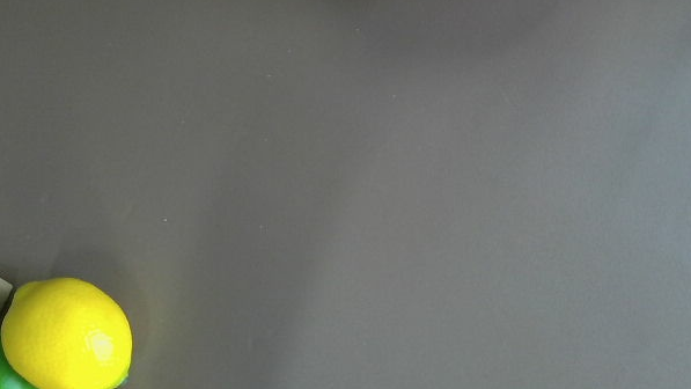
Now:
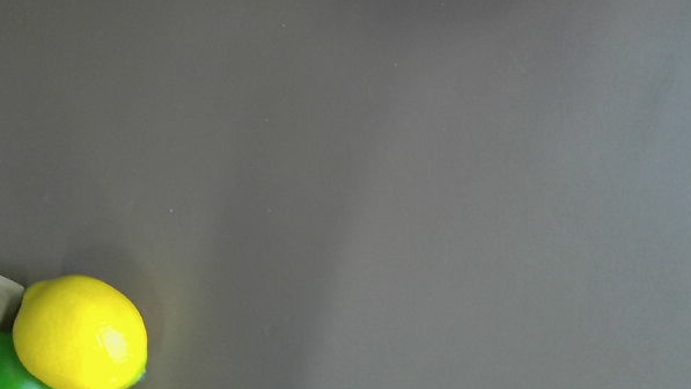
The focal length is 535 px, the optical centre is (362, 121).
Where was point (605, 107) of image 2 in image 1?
[587, 152]
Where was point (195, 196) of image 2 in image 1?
[190, 207]
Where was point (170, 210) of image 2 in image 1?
[165, 219]
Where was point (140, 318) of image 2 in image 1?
[127, 324]
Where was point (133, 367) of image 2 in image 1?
[117, 370]
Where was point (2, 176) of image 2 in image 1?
[1, 174]
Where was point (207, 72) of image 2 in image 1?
[212, 89]
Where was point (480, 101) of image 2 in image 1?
[471, 137]
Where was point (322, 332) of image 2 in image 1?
[303, 349]
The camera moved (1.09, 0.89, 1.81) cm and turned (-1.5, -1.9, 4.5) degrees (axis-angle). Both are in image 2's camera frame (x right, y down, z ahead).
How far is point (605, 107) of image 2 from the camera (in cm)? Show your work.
In image 1: (587, 152)
Lens distortion: small
Without the rotation = (587, 152) rotated by (1.5, 1.9, -4.5) degrees = (609, 120)
Disparity in y = 120 - 107 = 13 px
Pixels from centre = 120 - 121 = -1 px
Depth = (focal length × move down - pixels from centre × move ahead) / disparity = (535 × 0.89 - (-1) × 1.81) / 13 = (476.15 - (-1.81)) / 13 = 477.96 / 13 = 36.8 cm
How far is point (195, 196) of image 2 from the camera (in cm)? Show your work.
In image 1: (190, 207)
Lens distortion: small
Without the rotation = (190, 207) rotated by (1.5, 1.9, -4.5) degrees = (217, 204)
Disparity in x = 217 - 195 = 22 px
Pixels from centre = 217 - 362 = -145 px
Depth = (focal length × move right - pixels from centre × move ahead) / disparity = (535 × 1.09 - (-145) × 1.81) / 22 = (583.15 - (-262.45)) / 22 = 845.6 / 22 = 38.4 cm
